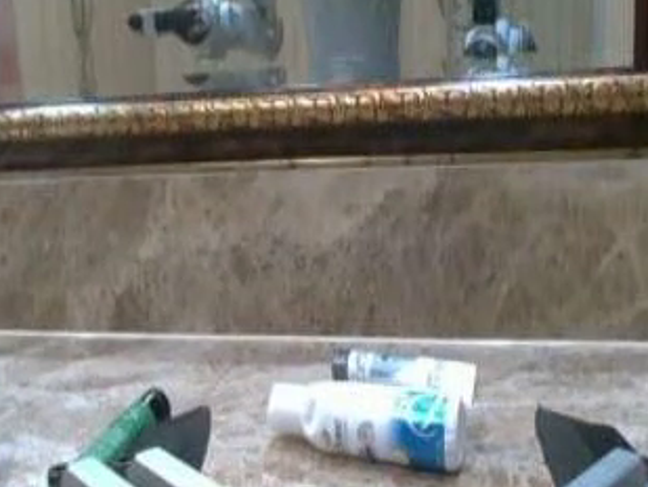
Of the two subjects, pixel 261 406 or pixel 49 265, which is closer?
pixel 261 406

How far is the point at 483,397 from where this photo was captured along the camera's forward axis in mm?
534

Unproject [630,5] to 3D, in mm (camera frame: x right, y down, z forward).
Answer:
(718, -419, 1575)

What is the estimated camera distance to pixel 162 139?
65.0 cm

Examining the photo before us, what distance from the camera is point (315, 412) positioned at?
47.9cm

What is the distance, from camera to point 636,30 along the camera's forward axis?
5.155 ft

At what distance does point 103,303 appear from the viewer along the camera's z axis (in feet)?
2.288

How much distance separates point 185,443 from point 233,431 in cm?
34.5

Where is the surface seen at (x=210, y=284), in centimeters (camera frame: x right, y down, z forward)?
(-11.0, 3.0, 66.7)

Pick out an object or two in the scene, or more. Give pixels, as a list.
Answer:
- green stick (126, 425)

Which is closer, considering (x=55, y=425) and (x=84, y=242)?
(x=55, y=425)

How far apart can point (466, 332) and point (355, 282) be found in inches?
4.17

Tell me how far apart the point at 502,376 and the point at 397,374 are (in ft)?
0.285

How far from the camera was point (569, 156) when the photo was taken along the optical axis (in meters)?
0.574

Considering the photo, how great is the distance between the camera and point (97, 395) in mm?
592

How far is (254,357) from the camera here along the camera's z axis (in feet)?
2.062

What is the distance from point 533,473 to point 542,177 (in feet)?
0.689
